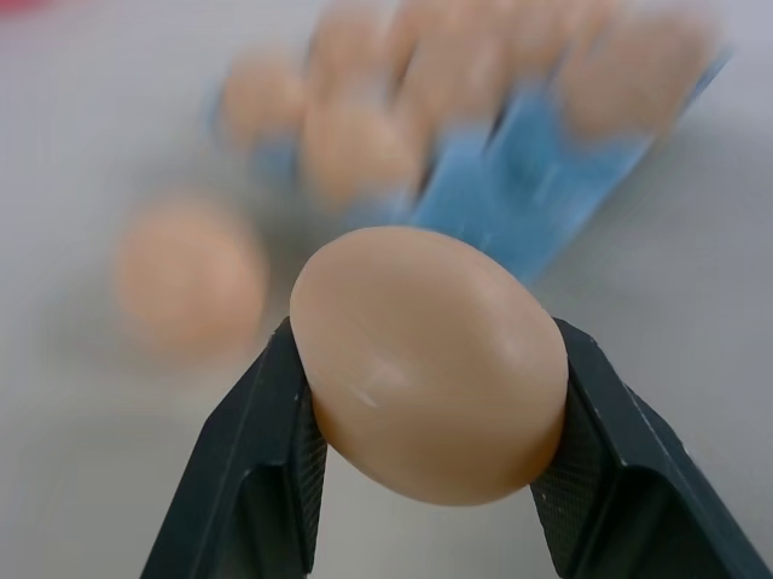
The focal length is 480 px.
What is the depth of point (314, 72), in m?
0.189
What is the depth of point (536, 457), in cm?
6.6
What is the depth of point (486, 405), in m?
0.063
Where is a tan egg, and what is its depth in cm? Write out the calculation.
Location: (263, 91)
Edges: (222, 99), (306, 99)
Apparent size = 306 - 222 = 84 px
Physical size: about 3.3 cm
Distance = focal length * physical size / apparent size = 480 * 3.3 / 84 = 18.9 cm
